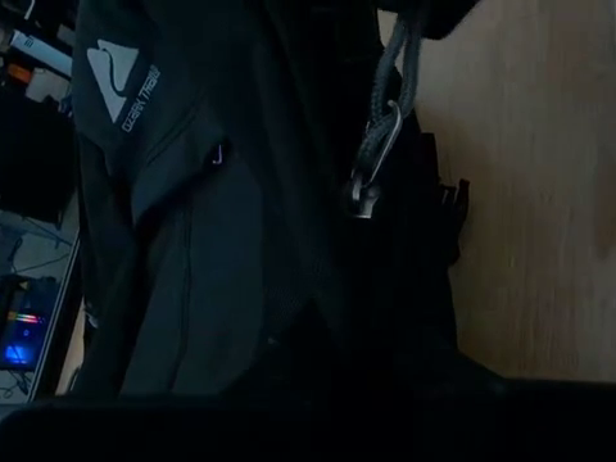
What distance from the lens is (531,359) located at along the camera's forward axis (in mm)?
163

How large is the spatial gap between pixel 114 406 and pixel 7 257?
2.93m

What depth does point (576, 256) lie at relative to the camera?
0.17 m

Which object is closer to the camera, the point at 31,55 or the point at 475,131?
the point at 475,131

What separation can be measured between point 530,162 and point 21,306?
2.51m

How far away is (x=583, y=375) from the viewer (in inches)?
5.97

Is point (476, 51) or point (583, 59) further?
point (476, 51)

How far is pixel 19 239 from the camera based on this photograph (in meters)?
2.47

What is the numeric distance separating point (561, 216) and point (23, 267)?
2.89 meters

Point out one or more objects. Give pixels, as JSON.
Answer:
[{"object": "cord", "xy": [374, 134]}]

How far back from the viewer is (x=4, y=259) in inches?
92.48

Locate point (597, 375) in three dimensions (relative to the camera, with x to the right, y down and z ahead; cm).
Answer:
(10.2, 5.1, 14.9)

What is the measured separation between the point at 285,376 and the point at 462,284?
14.8cm

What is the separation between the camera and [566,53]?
0.19 metres

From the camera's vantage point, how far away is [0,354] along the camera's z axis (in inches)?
80.11

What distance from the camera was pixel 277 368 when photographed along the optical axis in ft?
0.21

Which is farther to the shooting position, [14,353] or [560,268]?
[14,353]

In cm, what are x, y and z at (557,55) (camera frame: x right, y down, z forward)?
(11.4, -8.0, 19.3)
